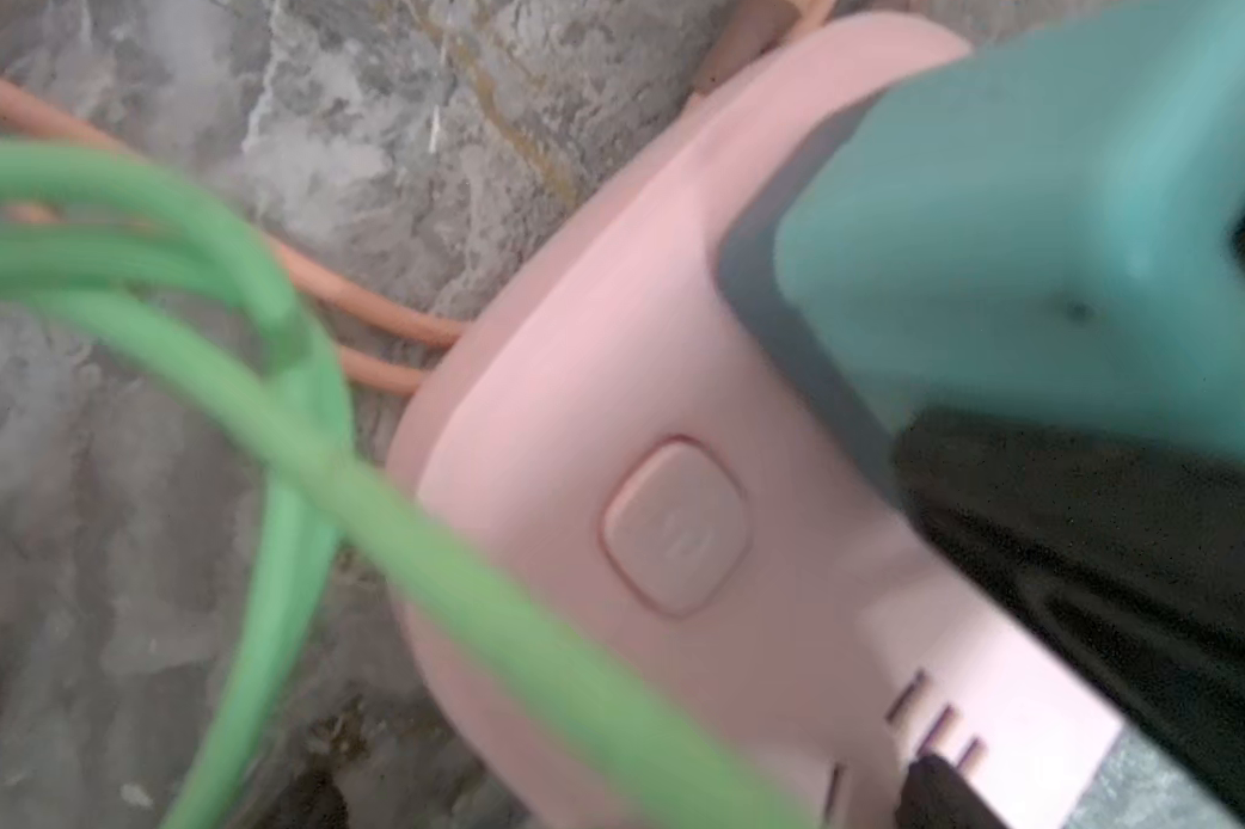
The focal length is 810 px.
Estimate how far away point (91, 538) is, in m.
0.10
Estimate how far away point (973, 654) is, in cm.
10.1
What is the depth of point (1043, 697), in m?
0.10
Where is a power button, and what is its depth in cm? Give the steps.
Position in the image: (679, 527)
Opposite edges: (626, 579), (729, 476)
Apparent size = √((729 - 626)² + (579 - 476)²) = 146 px
Physical size ≈ 1.5 cm
Distance from the camera = focal length × physical size / apparent size = 810 × 1.5 / 146 = 8.3 cm
